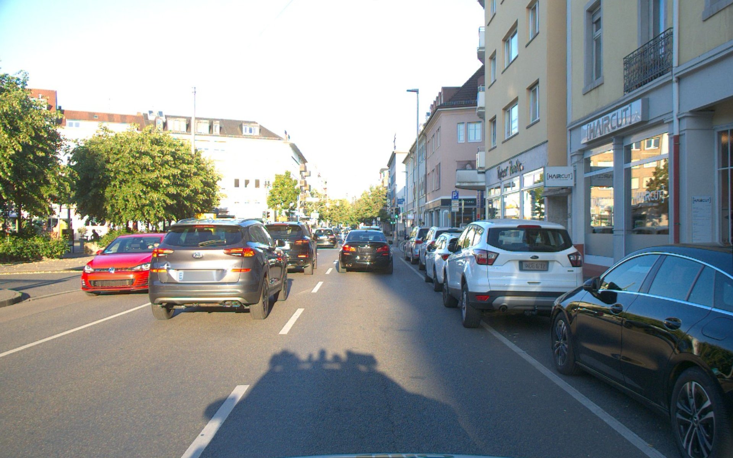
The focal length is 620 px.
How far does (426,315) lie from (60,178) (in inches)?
872

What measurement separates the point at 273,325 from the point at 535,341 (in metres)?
4.00

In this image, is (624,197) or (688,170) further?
(624,197)

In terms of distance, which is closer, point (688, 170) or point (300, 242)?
point (688, 170)

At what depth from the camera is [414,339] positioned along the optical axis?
8694mm

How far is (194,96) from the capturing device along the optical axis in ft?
143

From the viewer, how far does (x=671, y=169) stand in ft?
43.5

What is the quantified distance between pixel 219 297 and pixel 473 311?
393 cm

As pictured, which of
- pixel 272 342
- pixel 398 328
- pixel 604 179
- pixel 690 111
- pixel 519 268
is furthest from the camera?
pixel 604 179

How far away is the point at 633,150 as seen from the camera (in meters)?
16.2

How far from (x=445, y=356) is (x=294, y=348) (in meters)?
1.93

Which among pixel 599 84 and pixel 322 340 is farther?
pixel 599 84

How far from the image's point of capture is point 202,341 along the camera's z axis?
8366 millimetres

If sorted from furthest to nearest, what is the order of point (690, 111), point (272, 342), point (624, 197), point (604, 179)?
point (604, 179) > point (624, 197) > point (690, 111) > point (272, 342)

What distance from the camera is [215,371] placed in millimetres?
6804

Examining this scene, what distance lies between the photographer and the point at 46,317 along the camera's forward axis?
37.1ft

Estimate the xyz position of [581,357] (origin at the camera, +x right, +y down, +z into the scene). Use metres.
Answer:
(2.14, 1.29, 6.32)

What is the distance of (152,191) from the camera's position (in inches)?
1422

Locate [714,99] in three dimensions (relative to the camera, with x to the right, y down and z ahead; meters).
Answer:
(6.47, -2.28, 11.66)

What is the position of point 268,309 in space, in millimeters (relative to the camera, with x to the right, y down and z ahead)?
(-1786, 1378, 10542)

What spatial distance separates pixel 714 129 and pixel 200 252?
34.0 ft

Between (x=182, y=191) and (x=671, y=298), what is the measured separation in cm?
3717

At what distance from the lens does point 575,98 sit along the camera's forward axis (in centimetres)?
1924
